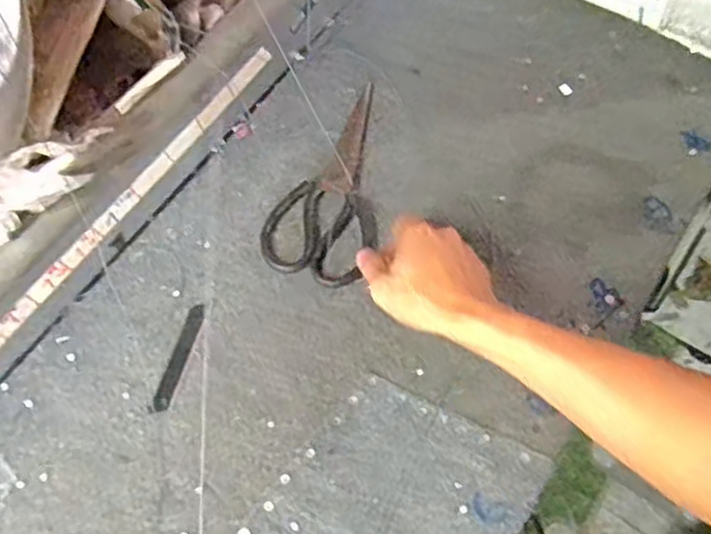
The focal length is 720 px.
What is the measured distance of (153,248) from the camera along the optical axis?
678mm

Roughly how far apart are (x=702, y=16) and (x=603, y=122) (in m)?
0.151

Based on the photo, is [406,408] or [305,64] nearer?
[406,408]

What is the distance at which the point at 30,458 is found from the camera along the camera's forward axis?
0.599m

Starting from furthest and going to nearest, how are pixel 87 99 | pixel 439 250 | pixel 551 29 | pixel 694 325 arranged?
pixel 694 325
pixel 551 29
pixel 87 99
pixel 439 250

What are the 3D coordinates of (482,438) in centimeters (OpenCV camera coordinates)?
(10.1, 13.6, 56.9)

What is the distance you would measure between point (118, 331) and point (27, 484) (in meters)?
0.140

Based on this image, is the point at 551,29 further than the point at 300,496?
Yes

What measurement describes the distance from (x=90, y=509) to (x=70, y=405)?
3.52 inches

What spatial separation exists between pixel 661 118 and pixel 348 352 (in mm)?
384

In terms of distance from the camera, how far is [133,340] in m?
0.635

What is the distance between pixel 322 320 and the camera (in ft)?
2.063

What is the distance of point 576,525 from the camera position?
59.29 inches

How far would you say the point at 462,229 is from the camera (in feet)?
2.167

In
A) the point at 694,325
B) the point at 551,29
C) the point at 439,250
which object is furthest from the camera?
the point at 694,325

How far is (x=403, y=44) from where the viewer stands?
0.766 metres

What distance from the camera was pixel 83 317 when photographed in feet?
2.126

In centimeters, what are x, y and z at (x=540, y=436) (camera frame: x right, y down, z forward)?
(14.8, 13.5, 56.9)

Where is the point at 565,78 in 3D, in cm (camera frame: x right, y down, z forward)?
(21.7, -19.5, 73.0)

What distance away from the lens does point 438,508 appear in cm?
55.2

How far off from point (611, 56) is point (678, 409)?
1.518 feet

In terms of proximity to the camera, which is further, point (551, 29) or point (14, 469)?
point (551, 29)

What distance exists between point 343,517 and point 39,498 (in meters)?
0.245
